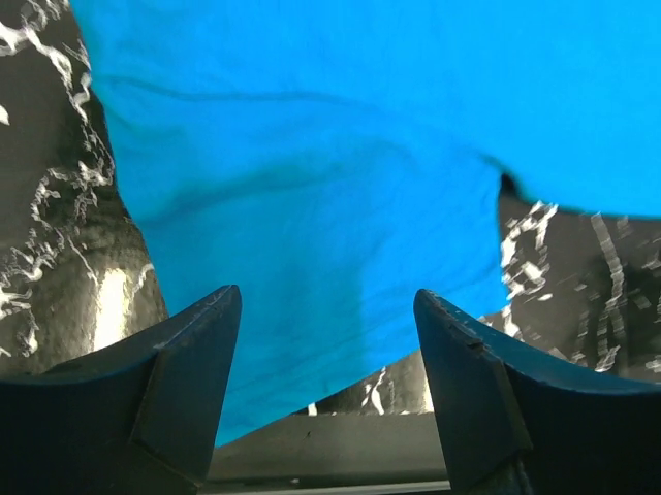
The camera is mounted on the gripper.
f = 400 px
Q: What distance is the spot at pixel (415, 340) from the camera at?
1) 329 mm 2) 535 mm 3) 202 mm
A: 3) 202 mm
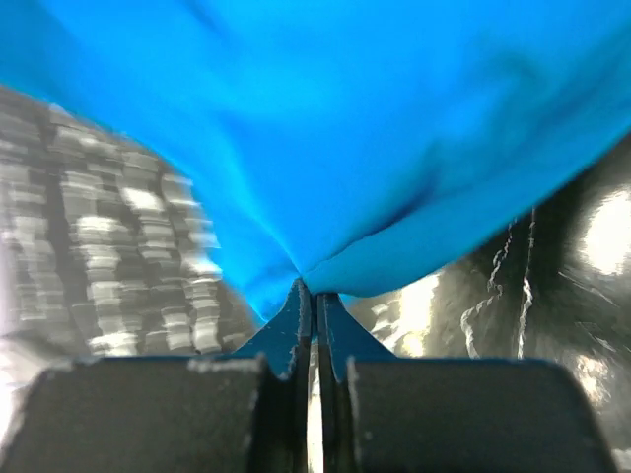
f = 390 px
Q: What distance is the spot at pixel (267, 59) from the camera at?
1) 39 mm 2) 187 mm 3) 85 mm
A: 2) 187 mm
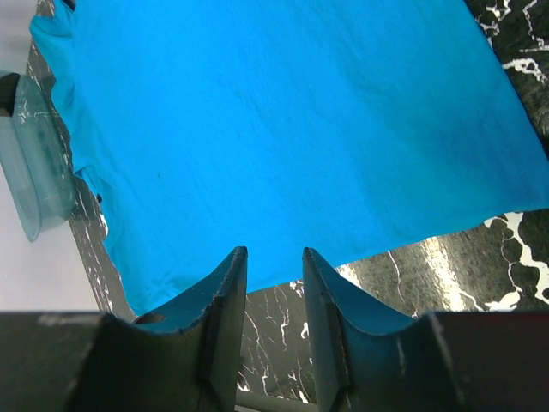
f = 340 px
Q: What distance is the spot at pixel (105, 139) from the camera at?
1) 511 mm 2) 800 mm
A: 1) 511 mm
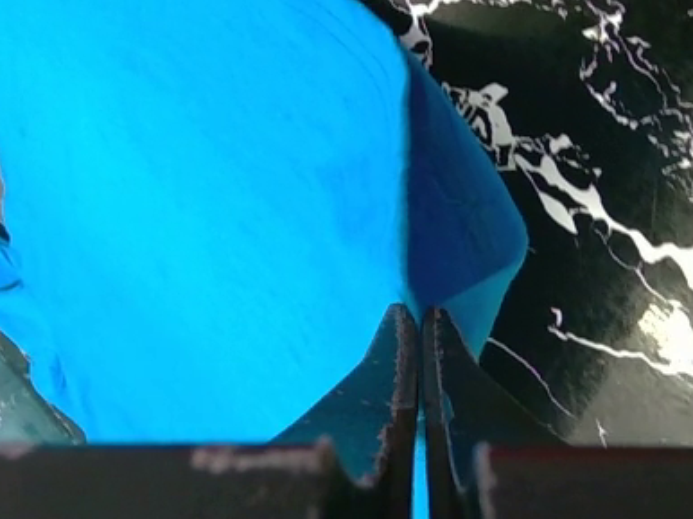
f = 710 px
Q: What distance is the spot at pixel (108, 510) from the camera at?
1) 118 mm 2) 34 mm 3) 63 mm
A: 2) 34 mm
